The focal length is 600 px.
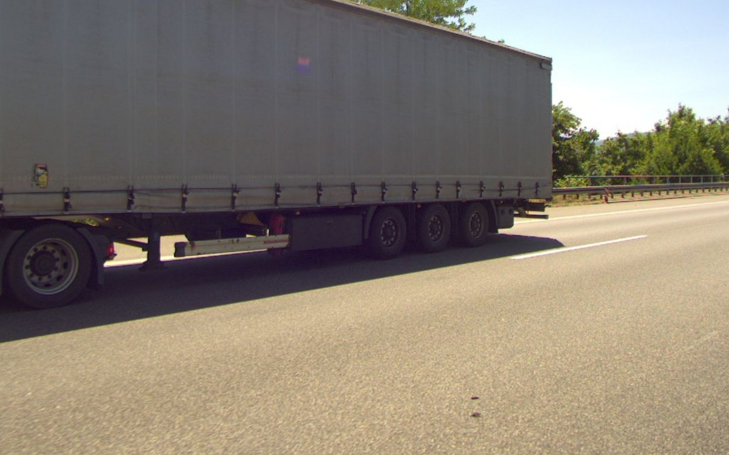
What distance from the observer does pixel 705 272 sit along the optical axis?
943 centimetres

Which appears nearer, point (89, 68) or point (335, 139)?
point (89, 68)

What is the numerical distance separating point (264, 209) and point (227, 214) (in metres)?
0.59

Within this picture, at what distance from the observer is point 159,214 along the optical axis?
7698 mm

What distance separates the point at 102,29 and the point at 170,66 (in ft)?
3.01

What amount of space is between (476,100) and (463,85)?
515mm

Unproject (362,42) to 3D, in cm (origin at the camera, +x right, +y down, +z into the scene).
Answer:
(-4, -285, 950)

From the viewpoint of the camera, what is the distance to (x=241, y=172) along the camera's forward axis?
791 cm

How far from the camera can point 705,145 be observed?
5208 centimetres

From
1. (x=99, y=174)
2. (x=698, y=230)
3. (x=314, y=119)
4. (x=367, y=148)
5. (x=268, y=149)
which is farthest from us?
(x=698, y=230)

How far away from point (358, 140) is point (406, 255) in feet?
7.10

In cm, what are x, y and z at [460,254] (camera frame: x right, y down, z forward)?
(160, 43, 1066)

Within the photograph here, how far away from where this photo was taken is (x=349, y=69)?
935 cm

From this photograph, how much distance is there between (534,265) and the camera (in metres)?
9.64

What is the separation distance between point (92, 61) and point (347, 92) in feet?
13.4

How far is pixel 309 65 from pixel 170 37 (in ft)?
7.62

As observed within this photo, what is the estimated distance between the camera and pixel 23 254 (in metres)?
6.03

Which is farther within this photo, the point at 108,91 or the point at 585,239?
the point at 585,239

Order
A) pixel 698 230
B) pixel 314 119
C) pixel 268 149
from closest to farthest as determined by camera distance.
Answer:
1. pixel 268 149
2. pixel 314 119
3. pixel 698 230

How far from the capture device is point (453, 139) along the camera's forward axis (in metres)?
11.5

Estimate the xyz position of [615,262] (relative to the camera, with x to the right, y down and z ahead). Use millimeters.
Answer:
(3897, 493, 10169)

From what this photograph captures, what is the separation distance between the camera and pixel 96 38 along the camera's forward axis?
6323 millimetres
